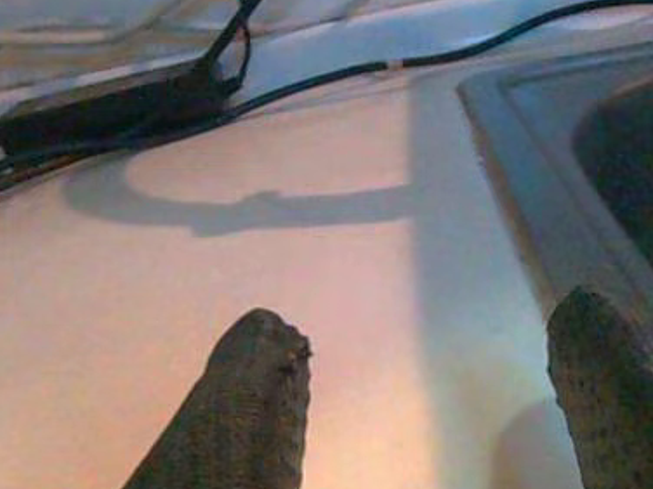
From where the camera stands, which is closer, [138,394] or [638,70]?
[138,394]

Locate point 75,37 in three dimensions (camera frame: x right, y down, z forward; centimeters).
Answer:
(-15.6, -12.8, 45.8)

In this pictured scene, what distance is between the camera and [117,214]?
334mm

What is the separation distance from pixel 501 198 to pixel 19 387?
6.75 inches

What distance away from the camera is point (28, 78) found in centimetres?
47.2

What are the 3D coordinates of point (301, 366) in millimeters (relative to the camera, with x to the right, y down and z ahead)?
(-4, 17, 98)

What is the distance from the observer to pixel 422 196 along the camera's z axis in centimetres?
27.7

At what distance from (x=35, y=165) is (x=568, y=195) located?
305mm

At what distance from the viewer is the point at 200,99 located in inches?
16.87

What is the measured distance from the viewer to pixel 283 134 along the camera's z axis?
38.7cm

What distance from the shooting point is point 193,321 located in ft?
0.73

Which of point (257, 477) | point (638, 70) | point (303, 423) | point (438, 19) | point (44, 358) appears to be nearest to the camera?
point (257, 477)

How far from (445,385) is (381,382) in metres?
0.02

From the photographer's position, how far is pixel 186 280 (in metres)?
0.25

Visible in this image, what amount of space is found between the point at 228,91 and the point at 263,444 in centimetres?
38.4

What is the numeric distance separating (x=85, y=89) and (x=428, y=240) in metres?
0.30

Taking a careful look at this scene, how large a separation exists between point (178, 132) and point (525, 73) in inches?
7.89

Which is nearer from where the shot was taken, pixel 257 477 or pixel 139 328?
pixel 257 477

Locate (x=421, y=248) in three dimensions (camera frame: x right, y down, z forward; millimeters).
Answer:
(32, 2, 234)

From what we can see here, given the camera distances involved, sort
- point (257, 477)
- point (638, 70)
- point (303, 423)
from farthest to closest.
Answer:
point (638, 70) > point (303, 423) > point (257, 477)

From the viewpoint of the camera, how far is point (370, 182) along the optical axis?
0.30m

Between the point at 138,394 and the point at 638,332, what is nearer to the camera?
the point at 638,332

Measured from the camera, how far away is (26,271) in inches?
11.65
